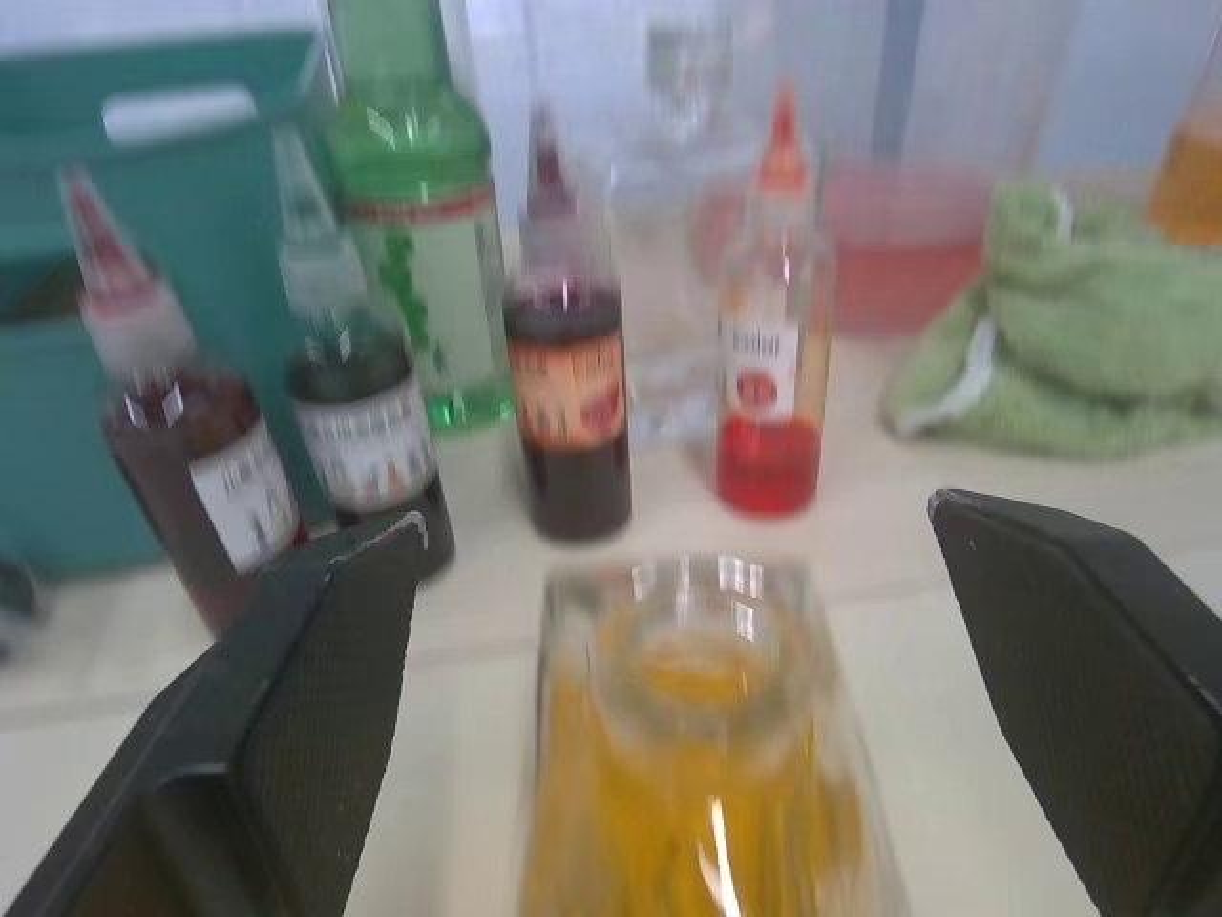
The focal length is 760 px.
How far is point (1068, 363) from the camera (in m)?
0.299
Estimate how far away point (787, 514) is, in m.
0.278
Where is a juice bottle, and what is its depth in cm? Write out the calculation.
Pixel: (774, 297)
Edges: (772, 515), (777, 104)
Apparent size = √((777 - 772)² + (515 - 104)²) = 411 px
Physical size ≈ 13.6 cm
Distance = focal length × physical size / apparent size = 760 × 13.6 / 411 = 25.1 cm
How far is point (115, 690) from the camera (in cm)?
23.3
